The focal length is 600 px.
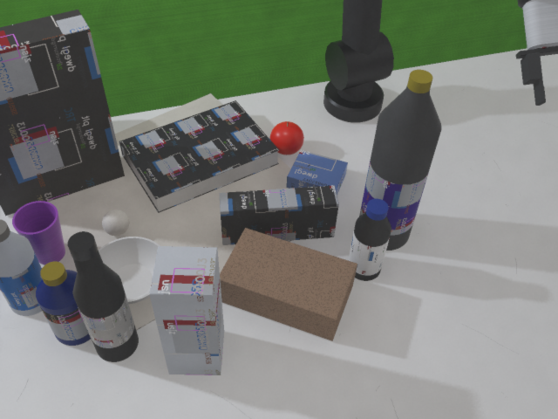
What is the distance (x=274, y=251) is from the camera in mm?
888

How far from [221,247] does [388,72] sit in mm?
472

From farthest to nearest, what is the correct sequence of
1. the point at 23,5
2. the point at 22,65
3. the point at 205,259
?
the point at 23,5, the point at 22,65, the point at 205,259

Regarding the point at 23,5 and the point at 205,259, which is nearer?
the point at 205,259

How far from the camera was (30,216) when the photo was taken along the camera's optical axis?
2.993 feet

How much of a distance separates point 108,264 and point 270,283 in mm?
262

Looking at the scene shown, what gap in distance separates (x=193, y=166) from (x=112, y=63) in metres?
0.541

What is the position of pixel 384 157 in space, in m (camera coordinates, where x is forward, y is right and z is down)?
(0.837, 0.149, -0.073)

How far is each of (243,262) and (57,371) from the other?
0.974 ft

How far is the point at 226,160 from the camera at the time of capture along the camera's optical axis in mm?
1051

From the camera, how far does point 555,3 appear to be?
2.313ft

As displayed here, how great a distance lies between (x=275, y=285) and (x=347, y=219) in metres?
0.227

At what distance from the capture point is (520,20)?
171.3 centimetres

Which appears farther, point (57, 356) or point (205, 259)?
point (57, 356)

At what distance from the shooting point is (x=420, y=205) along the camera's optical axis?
3.419 feet

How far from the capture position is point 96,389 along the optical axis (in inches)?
31.66

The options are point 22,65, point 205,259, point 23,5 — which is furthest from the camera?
point 23,5

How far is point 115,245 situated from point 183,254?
0.255 meters

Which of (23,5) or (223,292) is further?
(23,5)

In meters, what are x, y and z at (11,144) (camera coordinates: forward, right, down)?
(0.911, -0.408, -0.099)

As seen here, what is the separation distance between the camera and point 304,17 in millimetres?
1494

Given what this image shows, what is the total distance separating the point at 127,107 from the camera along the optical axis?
1.537m

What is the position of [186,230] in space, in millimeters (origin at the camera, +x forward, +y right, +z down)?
(987, -154, 35)
